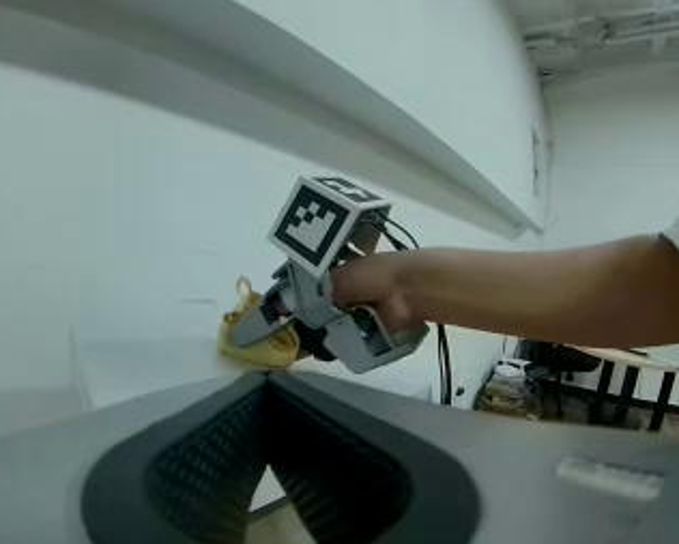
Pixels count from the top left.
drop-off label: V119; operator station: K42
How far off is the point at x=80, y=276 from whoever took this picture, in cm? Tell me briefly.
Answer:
Its depth is about 41.1 cm.
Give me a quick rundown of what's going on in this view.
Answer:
A person's arm reaches in from the right, holding a grey hand-held gripper with a black and white marker cube on it. The gripper is at a soft-looking yellow item against a white background. Dark textured gripper fingers fill the bottom of the frame, and there's a table with dark legs and some clutter off to the right.
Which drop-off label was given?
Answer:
V119
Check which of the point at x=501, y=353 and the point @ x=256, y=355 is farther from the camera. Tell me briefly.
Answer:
I think the point at x=501, y=353.
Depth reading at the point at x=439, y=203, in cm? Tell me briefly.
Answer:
133.8 cm.
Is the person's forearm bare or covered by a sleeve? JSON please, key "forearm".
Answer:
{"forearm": "bare"}
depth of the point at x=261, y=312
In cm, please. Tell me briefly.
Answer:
Approximately 29.3 cm.
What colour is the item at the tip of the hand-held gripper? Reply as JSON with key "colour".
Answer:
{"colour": "yellow"}
